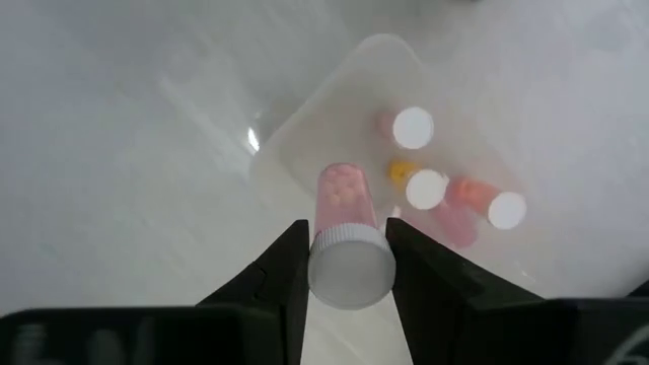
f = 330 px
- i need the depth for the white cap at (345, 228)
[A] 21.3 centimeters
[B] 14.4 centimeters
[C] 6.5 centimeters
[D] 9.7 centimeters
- D
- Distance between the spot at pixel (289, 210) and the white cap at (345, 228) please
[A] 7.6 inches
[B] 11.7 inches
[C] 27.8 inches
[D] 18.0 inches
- A
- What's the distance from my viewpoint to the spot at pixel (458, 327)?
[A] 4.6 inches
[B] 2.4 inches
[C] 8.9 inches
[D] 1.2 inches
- B
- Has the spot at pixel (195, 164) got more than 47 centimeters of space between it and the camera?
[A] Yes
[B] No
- B
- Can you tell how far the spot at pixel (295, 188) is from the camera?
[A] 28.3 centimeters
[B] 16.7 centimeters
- A
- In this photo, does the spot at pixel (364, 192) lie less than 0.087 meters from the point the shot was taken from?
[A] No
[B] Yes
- A
